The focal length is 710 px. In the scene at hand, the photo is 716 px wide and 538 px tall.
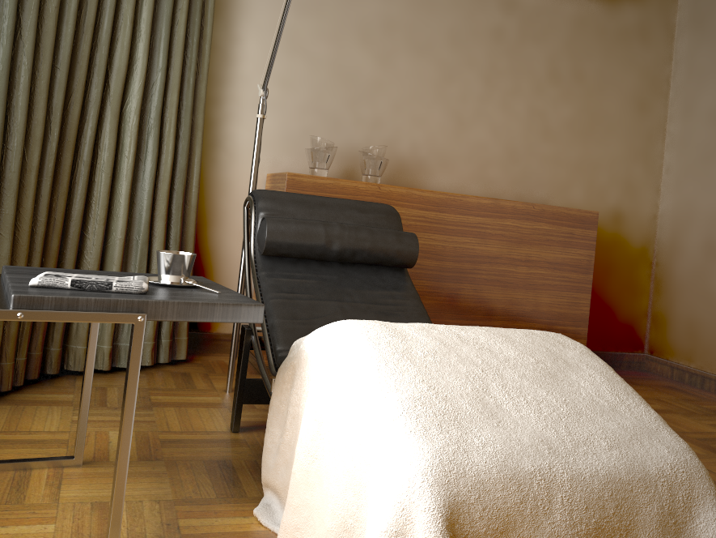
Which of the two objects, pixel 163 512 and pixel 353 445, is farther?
pixel 163 512

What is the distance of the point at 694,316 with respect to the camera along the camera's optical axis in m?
4.10

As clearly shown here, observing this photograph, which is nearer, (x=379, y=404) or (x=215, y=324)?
(x=379, y=404)

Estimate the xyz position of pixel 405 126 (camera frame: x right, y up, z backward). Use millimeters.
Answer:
(256, 758, -3764)

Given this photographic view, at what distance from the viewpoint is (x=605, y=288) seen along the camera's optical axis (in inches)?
169

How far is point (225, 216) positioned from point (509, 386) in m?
2.34

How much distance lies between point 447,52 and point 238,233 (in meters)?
1.50

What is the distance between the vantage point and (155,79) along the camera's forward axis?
9.56 ft

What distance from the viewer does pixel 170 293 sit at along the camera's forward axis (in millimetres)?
1624

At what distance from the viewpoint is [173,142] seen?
3.02 m

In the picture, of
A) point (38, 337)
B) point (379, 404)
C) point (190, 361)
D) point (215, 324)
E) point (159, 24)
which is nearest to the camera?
point (379, 404)

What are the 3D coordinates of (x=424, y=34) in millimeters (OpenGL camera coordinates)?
(358, 1260, -3742)

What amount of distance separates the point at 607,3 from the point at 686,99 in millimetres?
746

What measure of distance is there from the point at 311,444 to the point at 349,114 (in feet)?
8.03

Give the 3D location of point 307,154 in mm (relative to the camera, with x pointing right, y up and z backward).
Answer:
(-238, 533, -3299)

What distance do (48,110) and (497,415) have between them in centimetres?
196

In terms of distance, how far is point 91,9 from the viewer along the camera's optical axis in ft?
8.42

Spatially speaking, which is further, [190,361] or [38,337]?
[190,361]

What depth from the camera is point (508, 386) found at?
1.40 m

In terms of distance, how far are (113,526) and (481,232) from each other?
2.37m

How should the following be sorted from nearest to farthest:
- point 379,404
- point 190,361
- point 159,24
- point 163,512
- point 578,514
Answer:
point 578,514 → point 379,404 → point 163,512 → point 159,24 → point 190,361

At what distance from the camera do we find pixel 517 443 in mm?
1250

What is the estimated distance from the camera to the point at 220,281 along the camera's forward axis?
3522 mm
